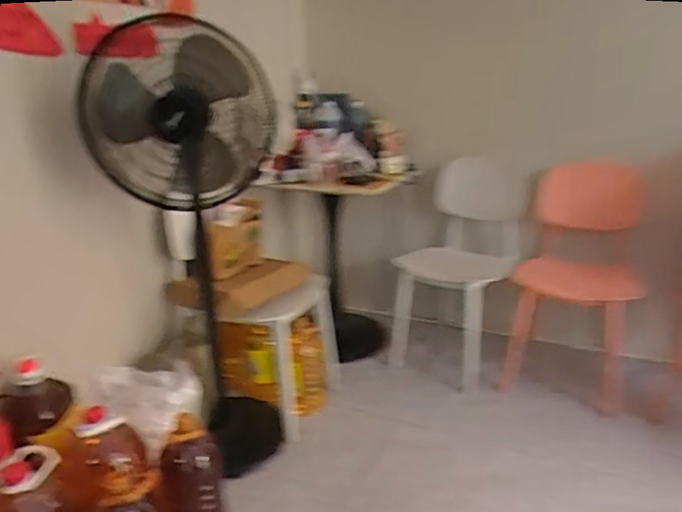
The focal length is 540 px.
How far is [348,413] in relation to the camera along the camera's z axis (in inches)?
77.68

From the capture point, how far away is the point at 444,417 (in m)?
1.979

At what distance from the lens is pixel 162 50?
4.585 feet

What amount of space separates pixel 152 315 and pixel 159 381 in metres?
0.233

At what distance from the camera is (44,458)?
3.915ft

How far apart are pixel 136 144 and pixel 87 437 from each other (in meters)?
0.729

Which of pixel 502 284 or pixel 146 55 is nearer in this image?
pixel 146 55

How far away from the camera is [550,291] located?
81.62 inches

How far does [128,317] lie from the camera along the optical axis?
175.8 centimetres

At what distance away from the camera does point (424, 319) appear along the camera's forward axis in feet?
9.140

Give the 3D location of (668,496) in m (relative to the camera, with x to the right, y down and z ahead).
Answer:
(0.887, 0.651, 1.458)

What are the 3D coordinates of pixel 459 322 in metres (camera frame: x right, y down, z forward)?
(0.582, 0.325, 2.639)

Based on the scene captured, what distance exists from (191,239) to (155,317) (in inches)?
11.25

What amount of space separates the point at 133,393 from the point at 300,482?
1.898ft

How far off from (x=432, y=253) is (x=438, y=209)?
198 millimetres

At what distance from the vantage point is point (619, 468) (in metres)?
1.603

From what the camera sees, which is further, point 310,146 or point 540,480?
point 310,146

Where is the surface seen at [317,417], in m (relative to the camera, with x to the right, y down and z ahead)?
(-0.083, 0.575, 1.919)

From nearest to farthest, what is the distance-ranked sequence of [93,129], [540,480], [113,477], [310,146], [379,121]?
[113,477] → [93,129] → [540,480] → [379,121] → [310,146]

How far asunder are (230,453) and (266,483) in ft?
0.761

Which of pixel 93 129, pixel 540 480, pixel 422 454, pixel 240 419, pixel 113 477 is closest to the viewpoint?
pixel 113 477

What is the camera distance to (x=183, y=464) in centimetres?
141.2

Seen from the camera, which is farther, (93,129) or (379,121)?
(379,121)
